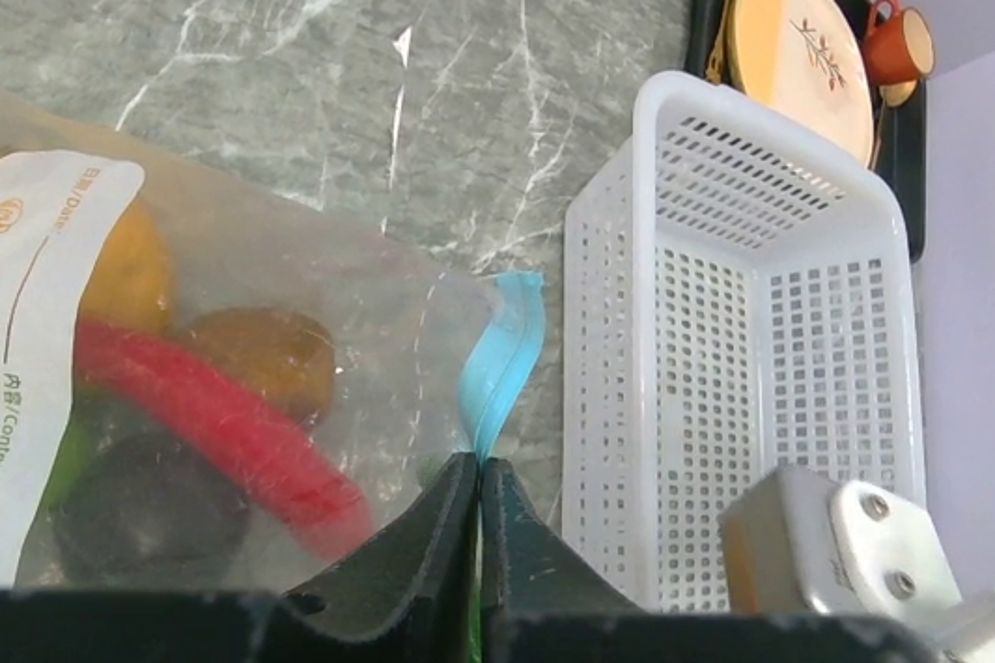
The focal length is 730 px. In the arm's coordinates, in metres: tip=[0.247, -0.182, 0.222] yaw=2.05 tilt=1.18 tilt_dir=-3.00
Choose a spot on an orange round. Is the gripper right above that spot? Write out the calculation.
Orange round: pixel (129, 292)
Where the gripper would land: (208, 492)
Offset right in the picture ~ -0.037 m
Offset up in the picture ~ 0.076 m
Picture right, in the arm's axes = (cos(yaw), sin(yaw)) = (cos(2.05), sin(2.05)) = (-0.461, 0.887)
Picture up, in the arm's axes = (-sin(yaw), cos(yaw)) = (-0.887, -0.461)
Move = offset right * picture right + offset up * picture up = -0.037 * (-0.461, 0.887) + 0.076 * (-0.887, -0.461) = (-0.050, -0.068) m
New position = tip + move = (0.247, -0.182) + (-0.050, -0.068) = (0.197, -0.250) m
Length of the move = sqrt((-0.050)**2 + (-0.068)**2) = 0.084 m
Lined up (within 0.02 m)? 0.084 >= 0.02, so no
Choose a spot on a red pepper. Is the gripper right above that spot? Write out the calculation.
Red pepper: pixel (245, 437)
Where the gripper would land: (208, 492)
Offset right in the picture ~ 0.004 m
Offset up in the picture ~ 0.021 m
Picture right, in the arm's axes = (cos(yaw), sin(yaw)) = (cos(2.05), sin(2.05)) = (-0.461, 0.887)
Picture up, in the arm's axes = (-sin(yaw), cos(yaw)) = (-0.887, -0.461)
Move = offset right * picture right + offset up * picture up = 0.004 * (-0.461, 0.887) + 0.021 * (-0.887, -0.461) = (-0.020, -0.006) m
New position = tip + move = (0.247, -0.182) + (-0.020, -0.006) = (0.227, -0.188) m
Length of the move = sqrt((-0.020)**2 + (-0.006)**2) = 0.021 m
Lined up (within 0.02 m)? 0.021 >= 0.02, so no
